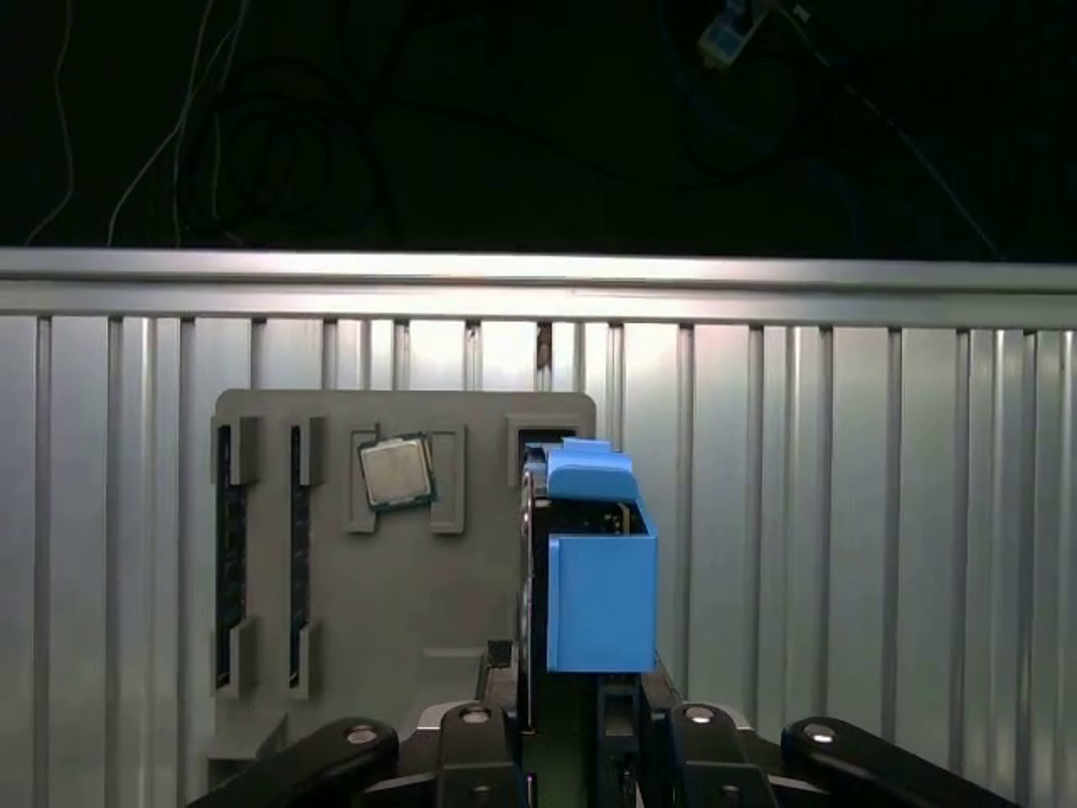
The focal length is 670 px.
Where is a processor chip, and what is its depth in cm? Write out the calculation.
Position in the image: (397, 470)
Edges: (391, 437), (404, 507)
Apparent size = √((404 - 391)² + (507 - 437)²) = 71 px
True size ≈ 3.7 cm
Distance = focal length · true size / apparent size = 670 · 3.7 / 71 = 34.9 cm
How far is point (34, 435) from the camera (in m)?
0.367
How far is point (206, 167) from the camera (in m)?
1.190
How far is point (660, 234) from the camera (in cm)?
118.4
